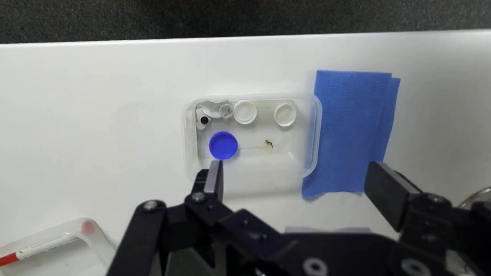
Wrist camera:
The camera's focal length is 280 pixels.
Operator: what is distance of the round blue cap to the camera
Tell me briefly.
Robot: Looks like 14.8 inches.
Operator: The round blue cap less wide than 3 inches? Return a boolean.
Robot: True
